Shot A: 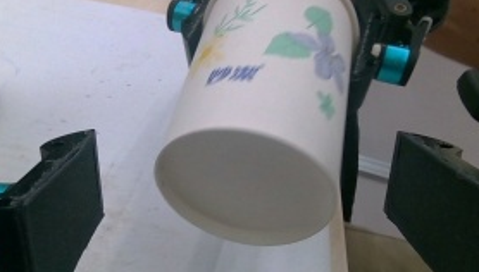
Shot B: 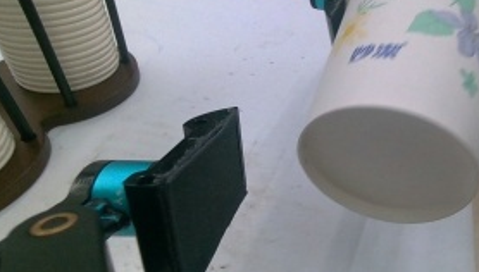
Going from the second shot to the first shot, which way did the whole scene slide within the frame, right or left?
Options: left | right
left
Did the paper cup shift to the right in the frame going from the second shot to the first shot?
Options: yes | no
no
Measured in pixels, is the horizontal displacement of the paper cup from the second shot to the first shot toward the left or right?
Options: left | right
left
